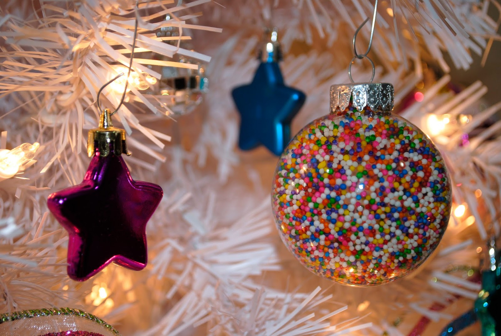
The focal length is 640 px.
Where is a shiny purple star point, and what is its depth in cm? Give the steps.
Position in the image: (105, 217)
Opposite edges: (87, 279), (120, 156)
Apparent size = √((120 - 87)² + (279 - 156)²) = 127 px
True size ≈ 4.2 cm
Depth = focal length × true size / apparent size = 640 × 4.2 / 127 = 21.2 cm
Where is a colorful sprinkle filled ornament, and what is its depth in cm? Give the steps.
Position in the image: (362, 191)
Opposite edges: (358, 84), (363, 285)
Apparent size = √((363 - 358)² + (285 - 84)²) = 201 px
True size ≈ 6.8 cm
Depth = focal length × true size / apparent size = 640 × 6.8 / 201 = 21.7 cm
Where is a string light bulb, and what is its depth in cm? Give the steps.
Position in the image: (131, 80)
Opposite edges: (109, 77), (156, 82)
Apparent size = √((156 - 109)² + (82 - 77)²) = 47 px
True size ≈ 1.7 cm
Depth = focal length × true size / apparent size = 640 × 1.7 / 47 = 23.1 cm
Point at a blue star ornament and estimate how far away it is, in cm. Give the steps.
Position in the image: (267, 102)
Opposite edges: (264, 146), (273, 29)
Apparent size = √((273 - 264)² + (146 - 29)²) = 117 px
True size ≈ 5.7 cm
Depth = focal length × true size / apparent size = 640 × 5.7 / 117 = 31.2 cm
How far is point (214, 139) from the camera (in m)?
0.35
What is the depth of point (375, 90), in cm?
22.9
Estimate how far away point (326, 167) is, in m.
0.22
